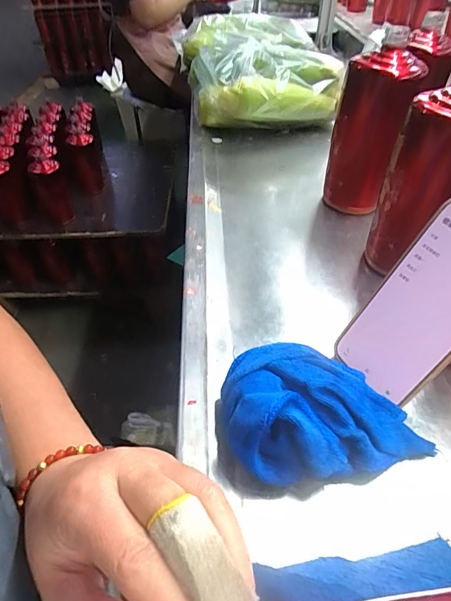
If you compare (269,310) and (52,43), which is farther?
(52,43)

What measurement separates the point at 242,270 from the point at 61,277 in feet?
3.123

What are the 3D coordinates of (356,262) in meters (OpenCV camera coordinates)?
(0.149, -0.043, 0.448)

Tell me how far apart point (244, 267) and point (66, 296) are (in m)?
0.956

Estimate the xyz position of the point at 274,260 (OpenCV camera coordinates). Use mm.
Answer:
(56, -46, 454)

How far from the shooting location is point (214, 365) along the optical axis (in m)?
0.342

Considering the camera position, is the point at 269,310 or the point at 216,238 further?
the point at 216,238

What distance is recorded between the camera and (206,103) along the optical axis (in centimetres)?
67.3

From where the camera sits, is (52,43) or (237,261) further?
(52,43)

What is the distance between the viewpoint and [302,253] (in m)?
0.464

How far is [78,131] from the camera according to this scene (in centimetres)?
114.4

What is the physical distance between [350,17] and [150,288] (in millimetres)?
950

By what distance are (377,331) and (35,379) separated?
10.70 inches

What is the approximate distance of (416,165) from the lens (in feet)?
1.372

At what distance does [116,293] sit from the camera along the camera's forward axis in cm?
123.9

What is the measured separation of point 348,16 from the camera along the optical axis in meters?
1.112

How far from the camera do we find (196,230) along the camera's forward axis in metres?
0.490

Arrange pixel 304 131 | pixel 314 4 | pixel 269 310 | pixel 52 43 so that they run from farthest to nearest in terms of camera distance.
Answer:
pixel 52 43 > pixel 314 4 > pixel 304 131 > pixel 269 310

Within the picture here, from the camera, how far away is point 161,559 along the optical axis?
15.4cm

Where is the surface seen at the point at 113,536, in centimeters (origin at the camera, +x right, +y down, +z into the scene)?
(-4.5, 9.4, 15.7)

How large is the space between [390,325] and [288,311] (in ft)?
0.346

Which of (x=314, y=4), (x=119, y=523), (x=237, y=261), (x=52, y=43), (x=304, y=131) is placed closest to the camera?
(x=119, y=523)

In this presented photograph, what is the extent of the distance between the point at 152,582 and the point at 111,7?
5.157 feet
